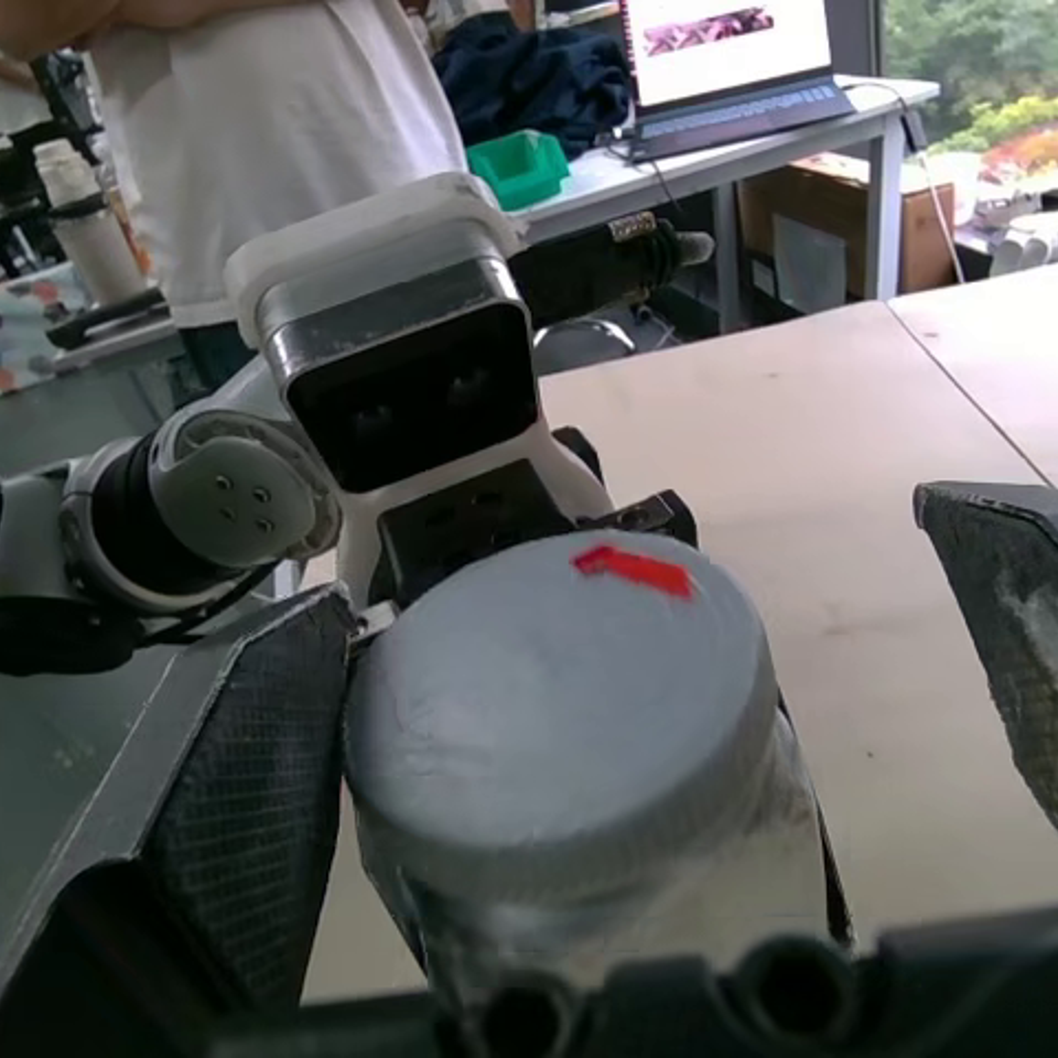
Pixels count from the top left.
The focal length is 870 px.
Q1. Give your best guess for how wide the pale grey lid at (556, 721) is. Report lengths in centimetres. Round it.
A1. 5 centimetres

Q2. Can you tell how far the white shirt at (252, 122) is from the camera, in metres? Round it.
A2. 0.93 metres

